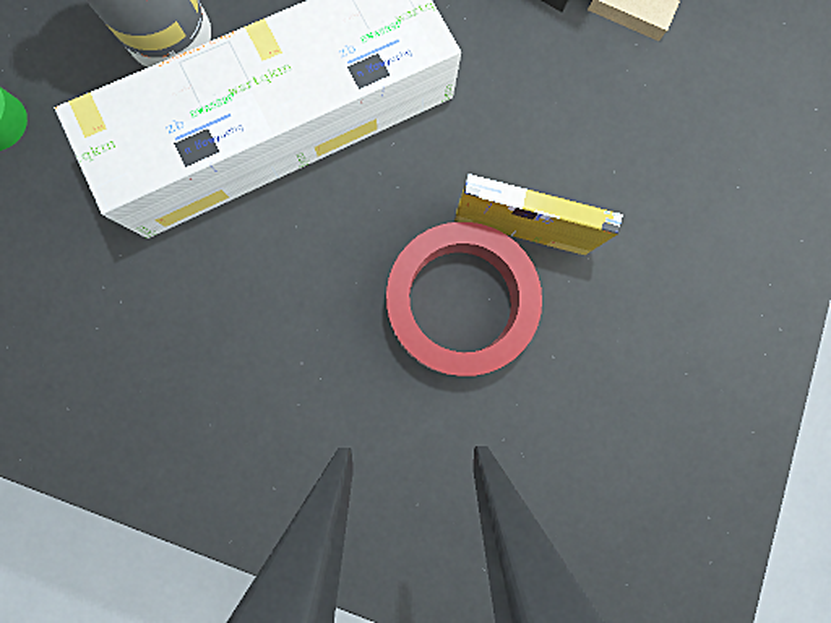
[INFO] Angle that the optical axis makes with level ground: 82 degrees
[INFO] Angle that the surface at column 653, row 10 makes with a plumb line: 90 degrees
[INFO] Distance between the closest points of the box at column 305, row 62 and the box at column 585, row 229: 3.1 in
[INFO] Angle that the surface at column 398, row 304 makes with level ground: 0 degrees
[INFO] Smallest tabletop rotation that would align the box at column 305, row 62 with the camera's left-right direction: 27 degrees
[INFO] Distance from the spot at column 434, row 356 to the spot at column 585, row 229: 5.1 in
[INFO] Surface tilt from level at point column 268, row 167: 90 degrees
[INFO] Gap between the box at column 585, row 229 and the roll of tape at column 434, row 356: 0.2 in
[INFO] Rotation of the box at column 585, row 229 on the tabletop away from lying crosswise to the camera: 15 degrees
